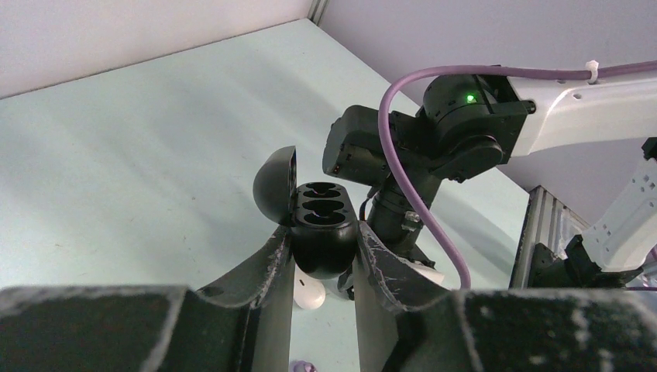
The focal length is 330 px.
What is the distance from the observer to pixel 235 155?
1.646ft

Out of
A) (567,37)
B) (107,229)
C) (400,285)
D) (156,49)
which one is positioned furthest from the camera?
(567,37)

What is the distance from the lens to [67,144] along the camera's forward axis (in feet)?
1.34

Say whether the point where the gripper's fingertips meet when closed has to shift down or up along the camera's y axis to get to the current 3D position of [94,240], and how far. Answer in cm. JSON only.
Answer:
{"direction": "down", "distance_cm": 4.0}

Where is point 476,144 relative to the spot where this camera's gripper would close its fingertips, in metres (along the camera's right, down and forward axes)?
(0.117, -0.052, 0.114)

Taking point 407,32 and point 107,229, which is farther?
point 407,32

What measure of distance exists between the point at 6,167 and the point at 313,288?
1.208ft

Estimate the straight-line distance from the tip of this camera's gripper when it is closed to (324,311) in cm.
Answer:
29.8

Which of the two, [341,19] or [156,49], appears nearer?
[156,49]

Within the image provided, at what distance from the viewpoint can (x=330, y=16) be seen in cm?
87.3

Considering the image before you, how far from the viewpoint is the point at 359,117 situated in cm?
29.4

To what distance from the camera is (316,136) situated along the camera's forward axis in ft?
1.96

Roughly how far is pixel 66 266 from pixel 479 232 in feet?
2.03

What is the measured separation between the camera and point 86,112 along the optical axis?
443 mm

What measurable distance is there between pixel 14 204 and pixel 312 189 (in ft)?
1.26

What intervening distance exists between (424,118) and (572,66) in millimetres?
556

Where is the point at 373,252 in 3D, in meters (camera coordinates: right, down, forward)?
(0.013, 0.021, 0.105)

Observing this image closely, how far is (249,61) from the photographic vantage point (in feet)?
2.14

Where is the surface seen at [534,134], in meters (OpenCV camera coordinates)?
(0.166, -0.042, 0.270)

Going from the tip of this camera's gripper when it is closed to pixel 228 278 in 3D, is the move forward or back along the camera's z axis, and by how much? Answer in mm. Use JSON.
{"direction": "back", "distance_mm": 65}

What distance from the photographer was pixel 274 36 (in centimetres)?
74.0

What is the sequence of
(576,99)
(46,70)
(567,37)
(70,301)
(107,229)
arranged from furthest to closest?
(567,37)
(46,70)
(107,229)
(576,99)
(70,301)

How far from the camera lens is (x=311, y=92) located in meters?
0.67

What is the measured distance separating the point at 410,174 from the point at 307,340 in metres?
0.23

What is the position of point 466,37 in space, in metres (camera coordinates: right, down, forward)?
(0.302, -0.330, 0.736)

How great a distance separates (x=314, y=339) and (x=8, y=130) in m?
0.44

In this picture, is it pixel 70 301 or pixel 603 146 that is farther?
pixel 603 146
